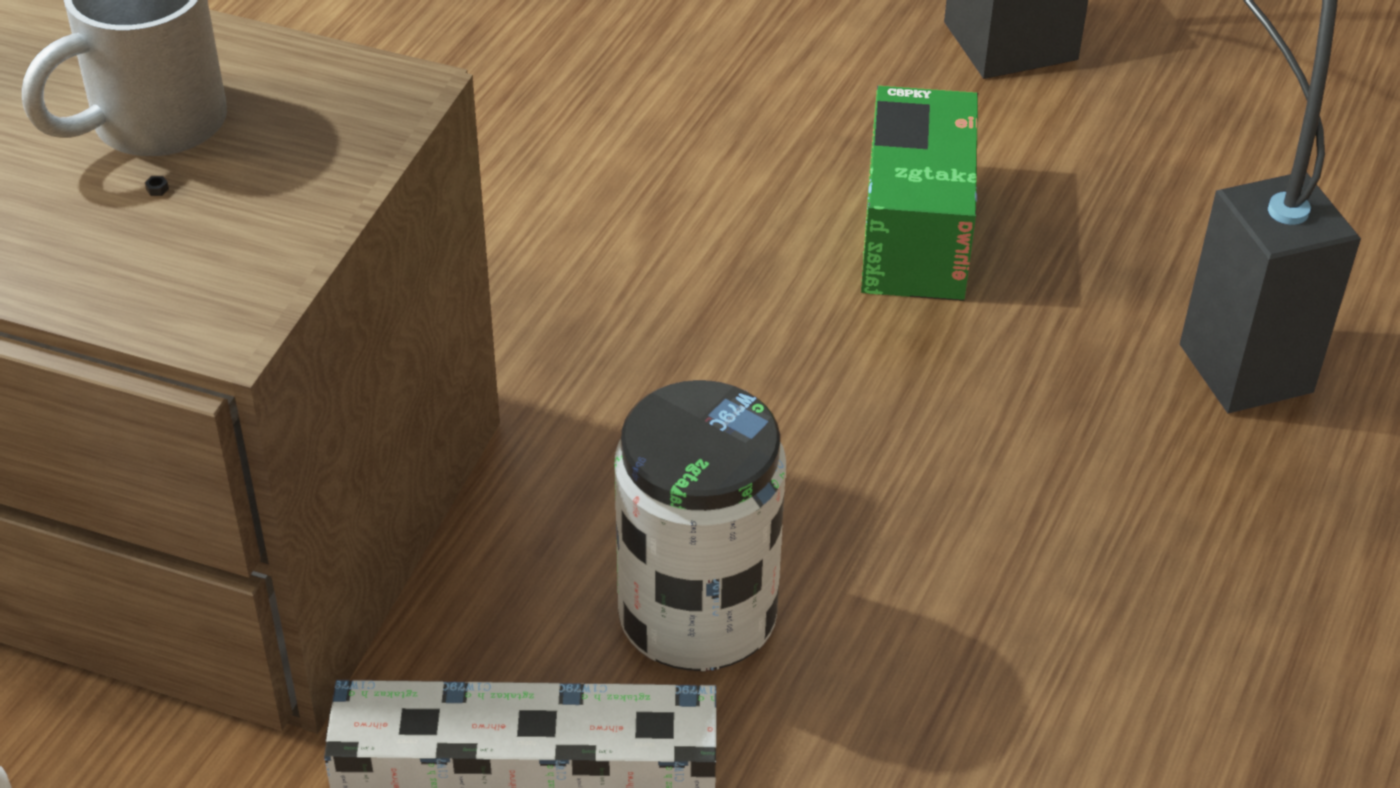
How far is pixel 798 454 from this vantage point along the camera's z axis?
128.1cm

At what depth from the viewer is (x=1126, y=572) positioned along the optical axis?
1220mm

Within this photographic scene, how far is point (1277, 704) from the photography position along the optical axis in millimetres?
1157

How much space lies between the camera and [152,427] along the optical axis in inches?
38.46

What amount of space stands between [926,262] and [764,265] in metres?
0.109

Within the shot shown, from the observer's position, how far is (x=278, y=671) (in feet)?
3.605

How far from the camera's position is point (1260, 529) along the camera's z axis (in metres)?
1.244

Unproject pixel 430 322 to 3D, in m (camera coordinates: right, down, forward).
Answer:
(-0.143, -0.038, 1.142)

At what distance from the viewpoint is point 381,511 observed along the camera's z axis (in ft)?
3.750

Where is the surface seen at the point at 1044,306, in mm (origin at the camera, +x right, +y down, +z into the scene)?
(219, -56, 1373)

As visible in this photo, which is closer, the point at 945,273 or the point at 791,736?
the point at 791,736

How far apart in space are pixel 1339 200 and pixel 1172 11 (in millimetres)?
228

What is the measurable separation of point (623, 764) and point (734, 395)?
0.196 m

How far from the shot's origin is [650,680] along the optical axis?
116.3cm

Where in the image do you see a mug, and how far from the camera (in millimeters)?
[136, 75], 1027 millimeters

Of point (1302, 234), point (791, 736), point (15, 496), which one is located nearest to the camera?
point (15, 496)

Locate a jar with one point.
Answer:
[699, 524]

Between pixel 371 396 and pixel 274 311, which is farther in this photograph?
pixel 371 396

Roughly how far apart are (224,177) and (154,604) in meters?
0.217
